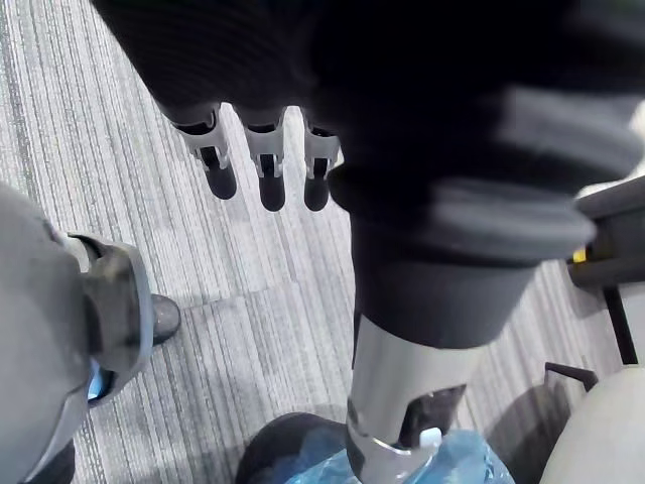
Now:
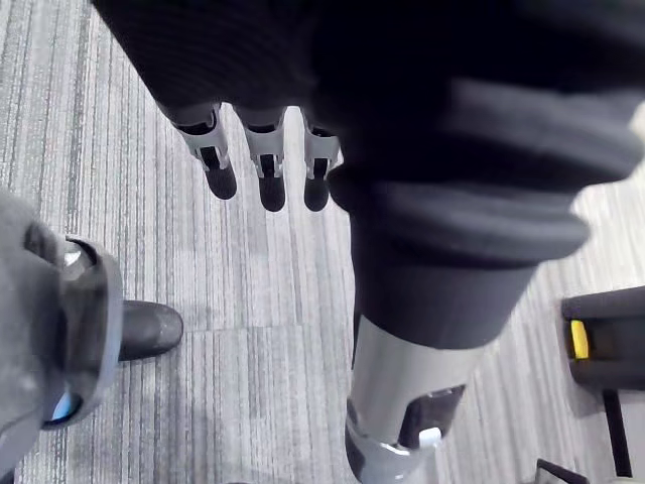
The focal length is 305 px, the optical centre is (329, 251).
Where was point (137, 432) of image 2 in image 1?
[159, 408]
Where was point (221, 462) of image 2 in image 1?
[245, 420]
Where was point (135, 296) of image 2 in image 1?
hidden
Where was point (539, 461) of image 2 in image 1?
[547, 364]
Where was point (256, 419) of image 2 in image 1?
[270, 377]
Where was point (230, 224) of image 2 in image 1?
[203, 194]
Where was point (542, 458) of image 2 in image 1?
[550, 361]
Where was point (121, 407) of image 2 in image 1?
[138, 390]
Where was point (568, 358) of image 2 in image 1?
[567, 264]
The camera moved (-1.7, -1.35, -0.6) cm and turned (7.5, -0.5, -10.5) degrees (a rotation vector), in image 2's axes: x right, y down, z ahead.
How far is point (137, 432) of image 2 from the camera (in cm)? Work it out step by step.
In image 1: (159, 408)
Lens distortion: small
Without the rotation = (159, 408) rotated by (-7.5, 0.5, 10.5) degrees = (119, 424)
Disparity in x = 119 − 137 = -18 px
Pixels from centre = 119 − 329 = -210 px
Depth = (focal length × move right − pixels from centre × move ahead) / disparity = (305 × (-1.7) − (-210) × (-0.6)) / (-18) = (-518.5 − 126) / (-18) = -644.5 / (-18) = 35.8 cm
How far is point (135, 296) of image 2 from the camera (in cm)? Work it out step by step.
In image 1: hidden, so can't triangulate
Estimated depth ≈ 38.3 cm
